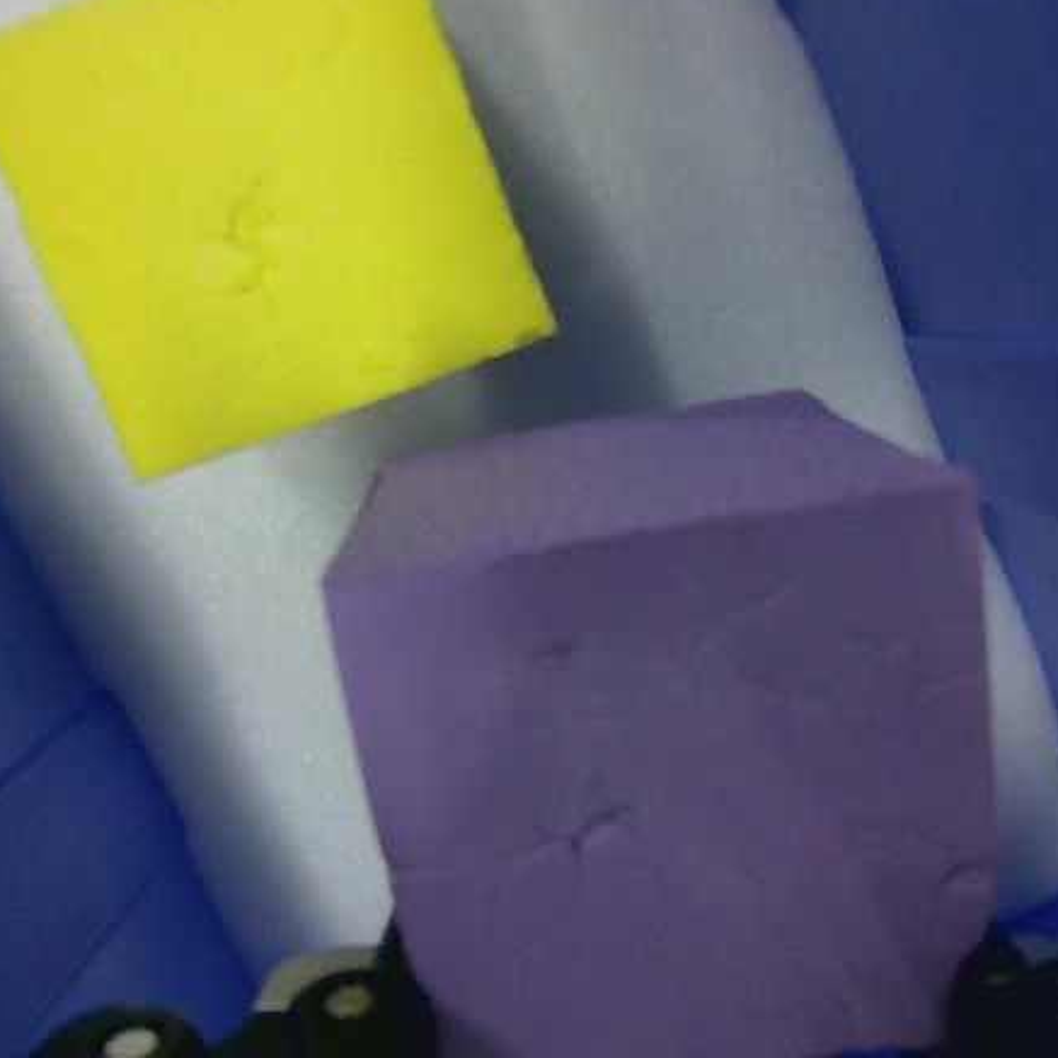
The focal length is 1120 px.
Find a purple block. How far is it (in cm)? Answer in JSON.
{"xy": [664, 657], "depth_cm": 10.0}
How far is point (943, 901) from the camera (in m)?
0.108
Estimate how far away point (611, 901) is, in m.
0.107
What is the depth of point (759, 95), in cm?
20.7
